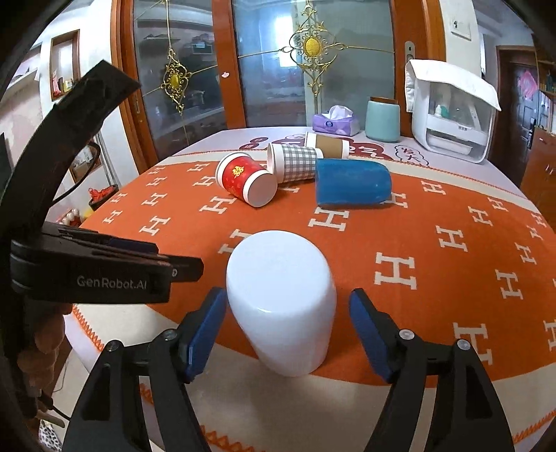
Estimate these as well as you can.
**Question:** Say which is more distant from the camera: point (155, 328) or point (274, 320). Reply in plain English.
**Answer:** My answer is point (155, 328).

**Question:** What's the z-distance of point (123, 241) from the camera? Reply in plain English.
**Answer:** Roughly 14.7 centimetres.

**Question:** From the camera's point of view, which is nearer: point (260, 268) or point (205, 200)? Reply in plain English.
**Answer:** Point (260, 268), it seems.

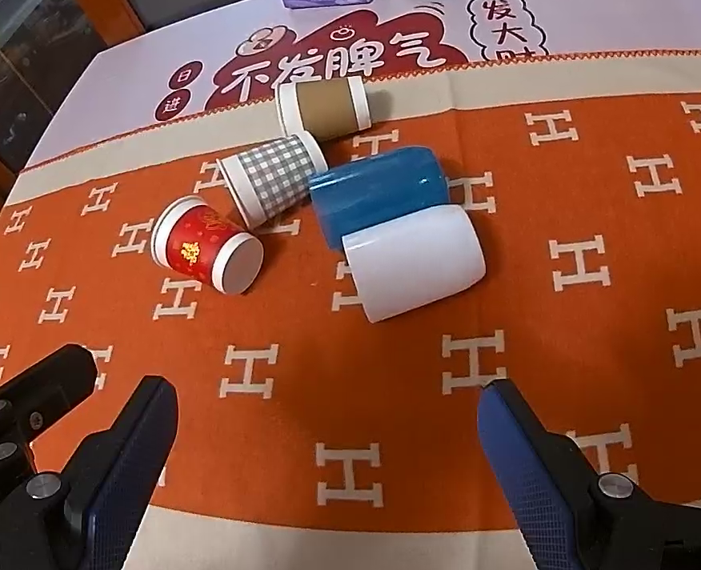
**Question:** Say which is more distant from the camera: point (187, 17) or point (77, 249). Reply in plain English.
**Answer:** My answer is point (187, 17).

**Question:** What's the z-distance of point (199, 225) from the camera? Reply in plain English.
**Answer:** Roughly 39.6 centimetres.

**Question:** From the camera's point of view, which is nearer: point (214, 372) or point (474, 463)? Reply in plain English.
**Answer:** Point (474, 463), it seems.

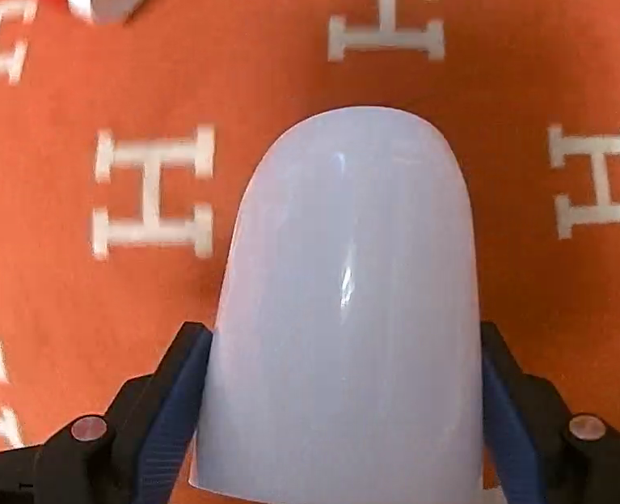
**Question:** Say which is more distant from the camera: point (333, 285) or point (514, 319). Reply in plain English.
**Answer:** My answer is point (514, 319).

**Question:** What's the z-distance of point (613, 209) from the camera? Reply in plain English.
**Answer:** Roughly 17.7 centimetres.

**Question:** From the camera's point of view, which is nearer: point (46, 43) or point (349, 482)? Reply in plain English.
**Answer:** Point (349, 482), it seems.

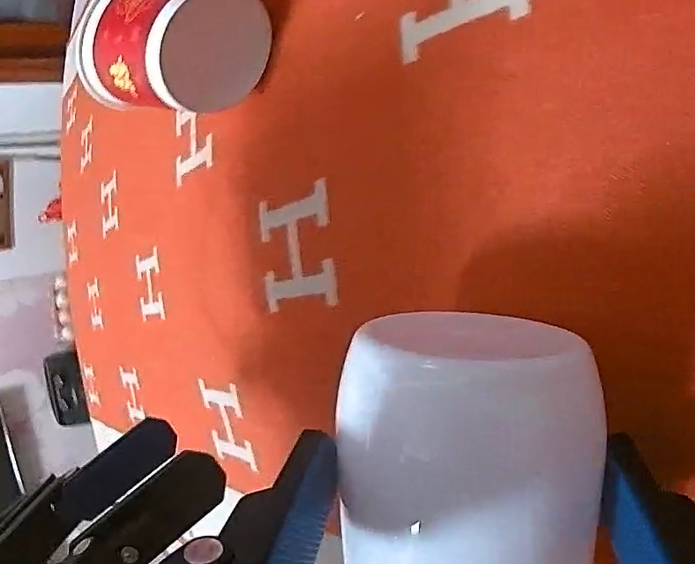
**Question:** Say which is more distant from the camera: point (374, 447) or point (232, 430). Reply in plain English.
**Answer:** My answer is point (232, 430).

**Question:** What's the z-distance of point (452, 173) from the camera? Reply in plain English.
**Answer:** Roughly 14.8 centimetres.

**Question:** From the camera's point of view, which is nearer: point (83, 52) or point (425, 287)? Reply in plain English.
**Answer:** Point (425, 287), it seems.

